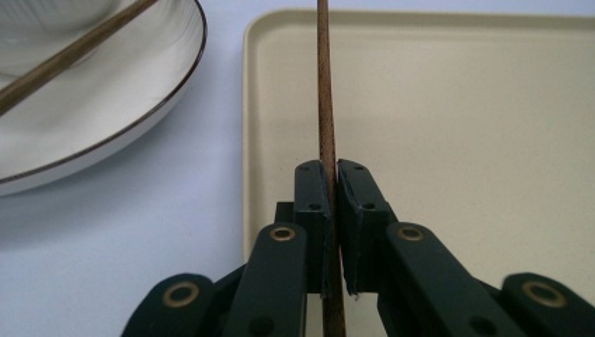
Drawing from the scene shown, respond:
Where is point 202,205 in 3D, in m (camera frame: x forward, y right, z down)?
(0.135, -0.041, 0.017)

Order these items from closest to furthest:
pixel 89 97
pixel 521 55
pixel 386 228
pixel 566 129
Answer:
pixel 386 228 < pixel 89 97 < pixel 566 129 < pixel 521 55

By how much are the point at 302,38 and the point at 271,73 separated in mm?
43

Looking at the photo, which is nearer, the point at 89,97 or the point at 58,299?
the point at 58,299

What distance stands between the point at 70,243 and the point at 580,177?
0.797 feet

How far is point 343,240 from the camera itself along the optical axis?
0.088 m

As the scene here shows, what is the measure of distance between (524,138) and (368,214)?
15.0 centimetres

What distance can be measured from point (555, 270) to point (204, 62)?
0.208m

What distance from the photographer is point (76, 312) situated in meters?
0.107

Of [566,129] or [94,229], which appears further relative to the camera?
[566,129]

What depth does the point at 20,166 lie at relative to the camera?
5.18 inches

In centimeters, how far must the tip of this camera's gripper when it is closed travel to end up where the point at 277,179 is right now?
3.5

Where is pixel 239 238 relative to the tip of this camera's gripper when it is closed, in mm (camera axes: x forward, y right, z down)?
(15, -35, 23)

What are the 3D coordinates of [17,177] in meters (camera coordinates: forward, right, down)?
(0.100, -0.092, 0.003)

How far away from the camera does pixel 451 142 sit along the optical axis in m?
0.164

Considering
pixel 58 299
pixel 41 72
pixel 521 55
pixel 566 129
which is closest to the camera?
pixel 58 299

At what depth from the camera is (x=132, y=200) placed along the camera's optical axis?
133 mm

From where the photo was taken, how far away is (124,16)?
5.98 inches

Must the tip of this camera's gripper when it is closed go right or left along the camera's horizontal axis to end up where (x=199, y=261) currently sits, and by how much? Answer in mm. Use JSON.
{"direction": "left", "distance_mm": 49}

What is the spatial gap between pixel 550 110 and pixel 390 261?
19.0 cm

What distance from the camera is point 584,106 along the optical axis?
19.1 centimetres

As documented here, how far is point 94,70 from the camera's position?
0.549 feet

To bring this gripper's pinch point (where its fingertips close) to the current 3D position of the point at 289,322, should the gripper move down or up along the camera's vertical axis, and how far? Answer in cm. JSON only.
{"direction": "down", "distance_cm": 1.8}

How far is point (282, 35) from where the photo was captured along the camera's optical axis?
205 mm

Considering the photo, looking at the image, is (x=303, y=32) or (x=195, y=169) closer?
(x=195, y=169)

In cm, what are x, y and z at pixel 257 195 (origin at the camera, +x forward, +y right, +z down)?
(13.4, -1.7, 1.2)

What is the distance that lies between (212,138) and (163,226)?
5.1cm
